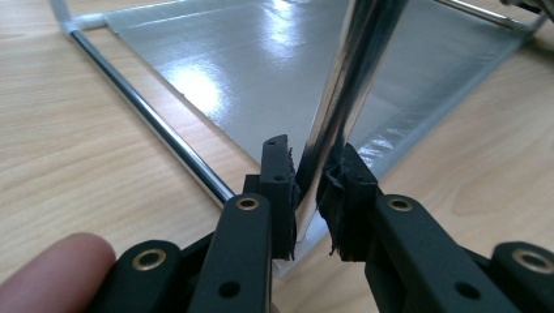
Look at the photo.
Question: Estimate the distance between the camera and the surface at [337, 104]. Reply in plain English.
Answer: The surface at [337, 104] has a depth from the camera of 3.0 inches.

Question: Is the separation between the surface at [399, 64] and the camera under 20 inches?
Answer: Yes.

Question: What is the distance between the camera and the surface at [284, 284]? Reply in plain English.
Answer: The z-distance from the camera to the surface at [284, 284] is 4.8 inches.

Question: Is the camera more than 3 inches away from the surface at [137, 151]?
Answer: Yes.

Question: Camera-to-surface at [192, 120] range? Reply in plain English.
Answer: In this image, the depth of the surface at [192, 120] is roughly 7.3 inches.

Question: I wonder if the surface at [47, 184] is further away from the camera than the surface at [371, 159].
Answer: No.

